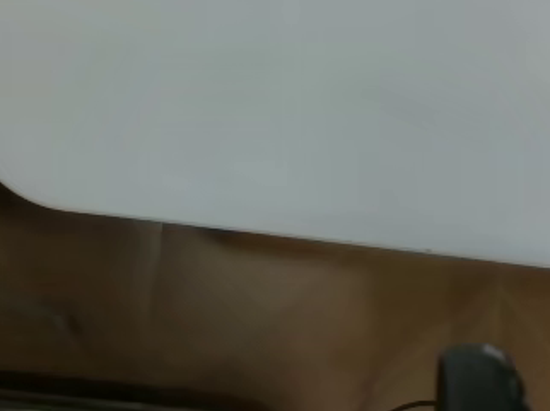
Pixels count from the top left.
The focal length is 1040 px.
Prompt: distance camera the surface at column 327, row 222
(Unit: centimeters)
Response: Approximately 41.9 centimeters.

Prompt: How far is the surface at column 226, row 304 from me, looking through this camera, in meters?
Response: Approximately 1.099 meters.

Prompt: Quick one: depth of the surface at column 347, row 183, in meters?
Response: Approximately 0.419 meters.

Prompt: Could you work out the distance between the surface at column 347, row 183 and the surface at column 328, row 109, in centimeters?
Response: Approximately 3.1 centimeters.

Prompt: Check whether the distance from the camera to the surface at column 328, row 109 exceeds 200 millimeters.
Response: Yes.

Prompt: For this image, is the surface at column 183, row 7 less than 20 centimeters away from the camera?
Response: No.

